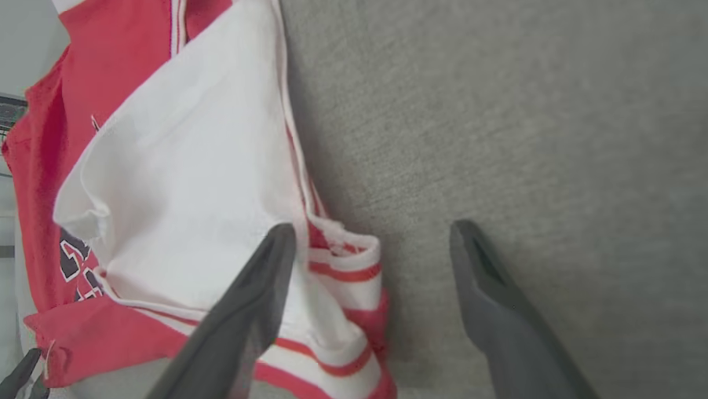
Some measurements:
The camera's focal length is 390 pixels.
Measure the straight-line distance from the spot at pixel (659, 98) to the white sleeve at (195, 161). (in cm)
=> About 14.9 centimetres.
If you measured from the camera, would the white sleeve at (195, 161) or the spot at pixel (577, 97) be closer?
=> Closer: the spot at pixel (577, 97)
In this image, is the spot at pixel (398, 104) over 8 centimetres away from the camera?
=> Yep.
